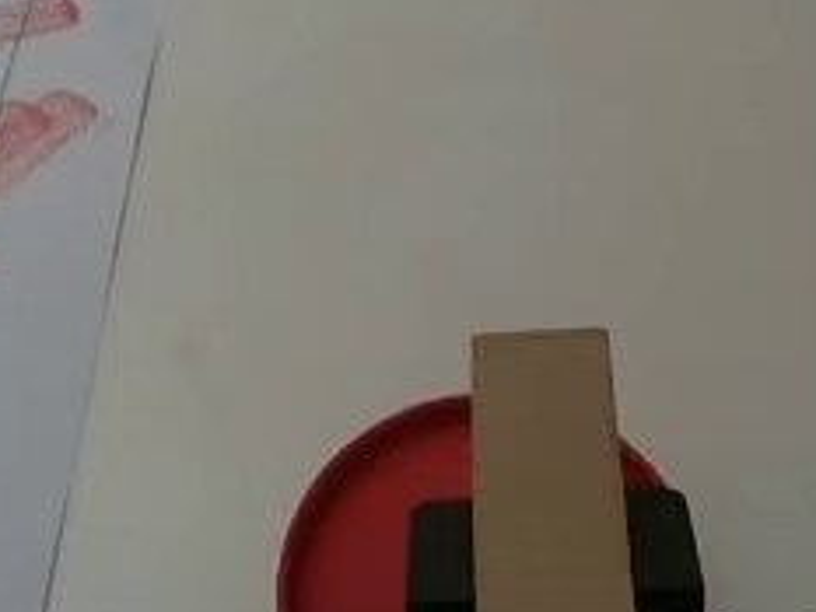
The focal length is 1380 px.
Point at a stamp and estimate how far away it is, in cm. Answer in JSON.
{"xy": [548, 477], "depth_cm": 16.4}
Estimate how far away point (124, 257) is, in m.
0.262
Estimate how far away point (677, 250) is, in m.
0.265
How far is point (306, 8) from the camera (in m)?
0.299
